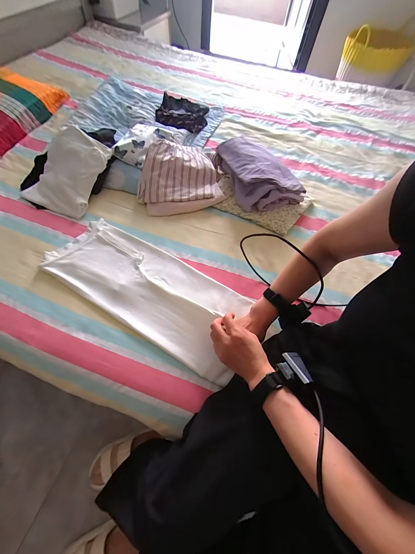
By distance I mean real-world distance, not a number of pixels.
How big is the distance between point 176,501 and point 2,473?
2.470 ft

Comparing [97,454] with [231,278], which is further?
[97,454]

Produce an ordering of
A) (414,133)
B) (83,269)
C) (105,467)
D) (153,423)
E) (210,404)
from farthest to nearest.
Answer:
1. (414,133)
2. (105,467)
3. (83,269)
4. (153,423)
5. (210,404)

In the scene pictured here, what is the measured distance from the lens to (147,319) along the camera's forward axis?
1.723ft

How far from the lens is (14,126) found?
0.832 metres

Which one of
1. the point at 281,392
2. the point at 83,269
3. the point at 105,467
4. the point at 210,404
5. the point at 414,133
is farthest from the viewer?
the point at 414,133

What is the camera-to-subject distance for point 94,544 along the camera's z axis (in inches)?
23.63

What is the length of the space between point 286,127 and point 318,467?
1163mm

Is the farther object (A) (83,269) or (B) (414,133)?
(B) (414,133)

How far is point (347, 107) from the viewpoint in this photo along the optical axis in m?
1.103

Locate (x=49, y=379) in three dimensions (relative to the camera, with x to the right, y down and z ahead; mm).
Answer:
(-349, 226, 496)

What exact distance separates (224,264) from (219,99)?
0.923 metres

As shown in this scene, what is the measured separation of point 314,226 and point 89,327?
2.280 feet

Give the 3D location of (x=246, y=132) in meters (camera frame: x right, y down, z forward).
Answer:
(0.166, -0.614, 0.958)

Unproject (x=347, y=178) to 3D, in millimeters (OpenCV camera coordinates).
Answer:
(522, -369, 840)

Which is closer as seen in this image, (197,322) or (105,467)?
(197,322)

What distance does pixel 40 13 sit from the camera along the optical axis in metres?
1.174

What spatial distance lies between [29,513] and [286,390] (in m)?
0.886

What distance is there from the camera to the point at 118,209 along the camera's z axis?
0.712 m

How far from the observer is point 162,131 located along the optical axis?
0.789m

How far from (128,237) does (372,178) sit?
2.956 feet

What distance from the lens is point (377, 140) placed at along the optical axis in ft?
3.152

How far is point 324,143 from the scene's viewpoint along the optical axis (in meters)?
0.945
